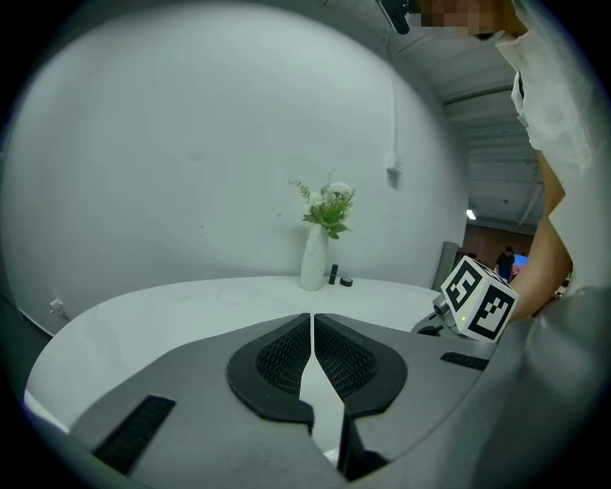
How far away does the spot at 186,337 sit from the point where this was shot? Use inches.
6.7 in.
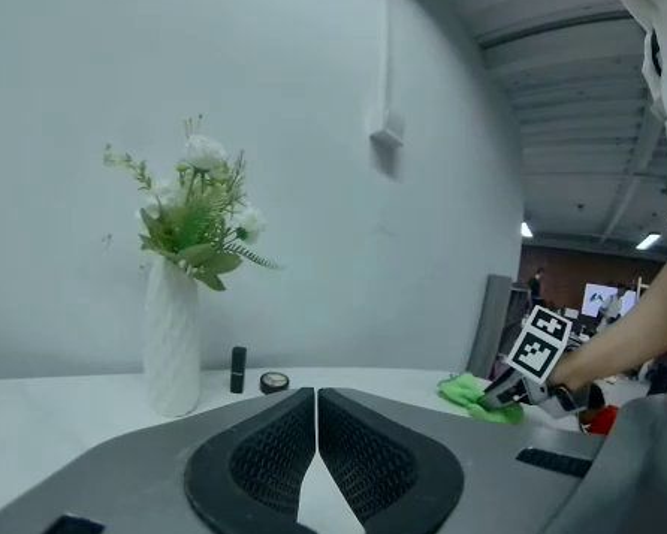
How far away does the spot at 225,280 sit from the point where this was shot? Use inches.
14.2 in.
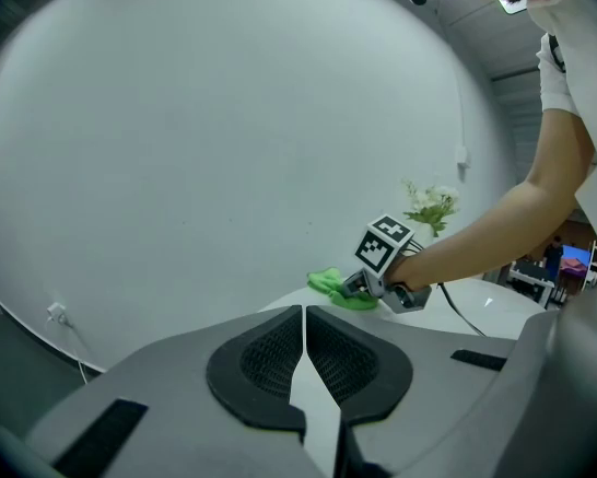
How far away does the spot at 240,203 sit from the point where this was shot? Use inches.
15.5 in.
